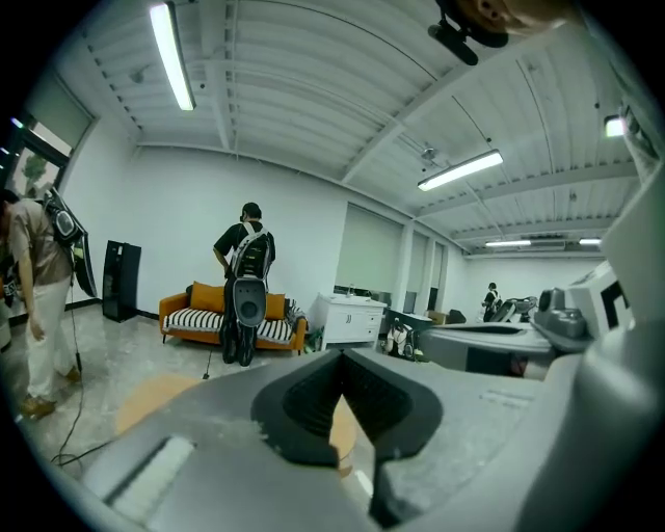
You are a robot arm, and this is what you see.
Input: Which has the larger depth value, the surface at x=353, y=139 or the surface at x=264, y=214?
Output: Comparing how far the surface at x=353, y=139 and the surface at x=264, y=214 are from the camera, the farther is the surface at x=264, y=214.
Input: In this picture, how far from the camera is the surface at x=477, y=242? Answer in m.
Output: The picture puts the surface at x=477, y=242 at a depth of 3.72 metres.
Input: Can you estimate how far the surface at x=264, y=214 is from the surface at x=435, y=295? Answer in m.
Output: The distance of the surface at x=435, y=295 from the surface at x=264, y=214 is about 4.51 metres.
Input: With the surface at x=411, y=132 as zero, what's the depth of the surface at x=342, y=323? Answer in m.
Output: The depth of the surface at x=342, y=323 exceeds that of the surface at x=411, y=132 by 0.79 metres.
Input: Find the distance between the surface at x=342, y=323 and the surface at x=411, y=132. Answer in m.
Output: The surface at x=411, y=132 lies at a distance from the surface at x=342, y=323 of about 2.57 metres.
